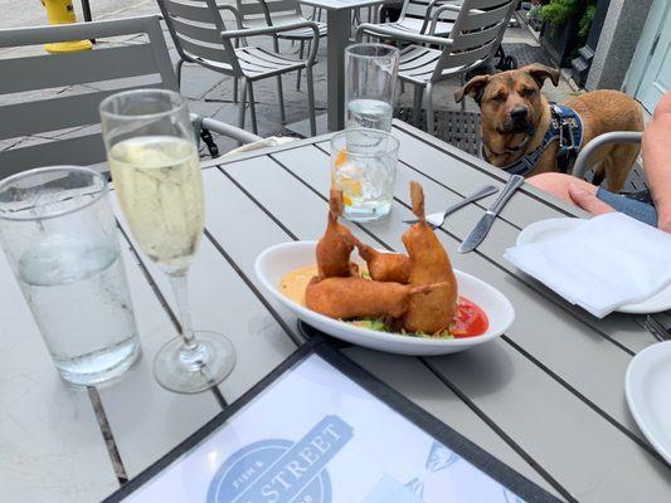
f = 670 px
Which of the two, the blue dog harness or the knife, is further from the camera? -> the blue dog harness
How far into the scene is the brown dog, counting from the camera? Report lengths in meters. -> 1.719 m
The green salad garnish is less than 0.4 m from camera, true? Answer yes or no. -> no
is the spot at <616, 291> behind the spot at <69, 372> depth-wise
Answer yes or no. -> yes
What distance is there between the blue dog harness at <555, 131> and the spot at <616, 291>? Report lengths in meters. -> 1.119 m
